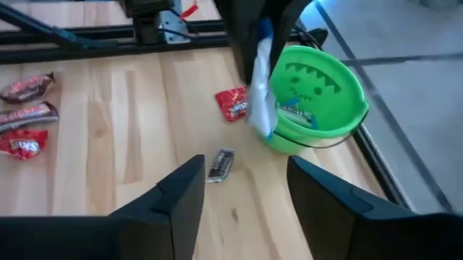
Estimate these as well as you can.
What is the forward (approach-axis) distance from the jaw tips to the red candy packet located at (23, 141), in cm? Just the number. 22.5
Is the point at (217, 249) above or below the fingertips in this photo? below
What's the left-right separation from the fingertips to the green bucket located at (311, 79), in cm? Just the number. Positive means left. -13.3
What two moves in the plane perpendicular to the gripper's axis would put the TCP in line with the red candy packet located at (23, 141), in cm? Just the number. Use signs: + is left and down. +32.2, +8.7
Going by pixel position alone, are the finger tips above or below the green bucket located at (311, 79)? below
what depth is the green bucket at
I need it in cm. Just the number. 42.2
